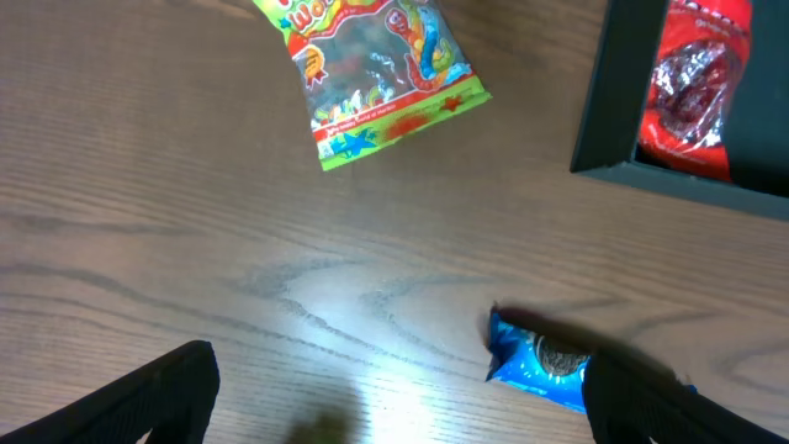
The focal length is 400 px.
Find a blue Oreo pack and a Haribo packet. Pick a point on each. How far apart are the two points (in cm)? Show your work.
Blue Oreo pack: at (544, 370), depth ≈ 29.7 cm
Haribo packet: at (390, 80), depth ≈ 29.8 cm
Gap across the image ≈ 24.4 cm
Depth gap = 29.8 − 29.7 = 0.1 cm
Distance = √(gap across the image² + depth gap²) = √(24.4² + 0.1²) = 24.4 cm
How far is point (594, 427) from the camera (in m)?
0.089
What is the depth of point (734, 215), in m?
0.335
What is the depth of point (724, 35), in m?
0.287
